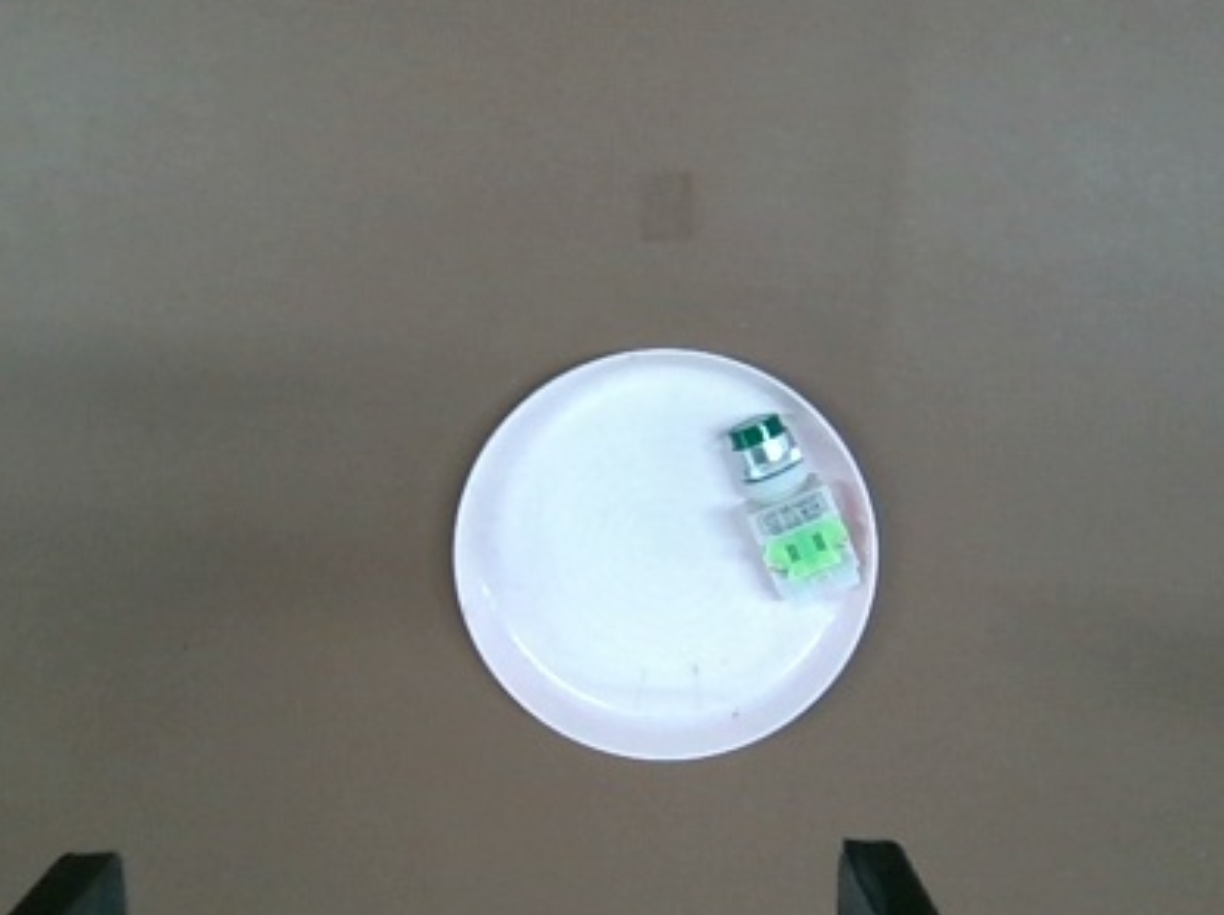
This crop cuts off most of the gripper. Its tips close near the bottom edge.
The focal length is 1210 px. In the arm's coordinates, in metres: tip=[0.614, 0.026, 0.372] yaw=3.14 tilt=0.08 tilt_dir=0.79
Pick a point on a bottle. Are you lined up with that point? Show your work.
Bottle: pixel (801, 539)
Spot straight below the gripper: (593, 433)
Offset right in the image ≈ 0.088 m
Offset up in the image ≈ -0.043 m
Image right, in the arm's axes = (cos(yaw), sin(yaw)) = (cos(3.14), sin(3.14)) = (-1.000, 0.002)
Image up, in the arm's axes = (-sin(yaw), cos(yaw)) = (-0.002, -1.000)
Move = offset right × image right + offset up × image up = 0.088 × (-1.000, 0.002) + (-0.043) × (-0.002, -1.000) = (-0.088, 0.043) m
Goal = tip + move = (0.614, 0.026) + (-0.088, 0.043) = (0.526, 0.069) m
Length of the move = √((-0.088)² + 0.043²) = 0.098 m
Lined up (within 0.02 m)? 0.098 ≥ 0.02, so no
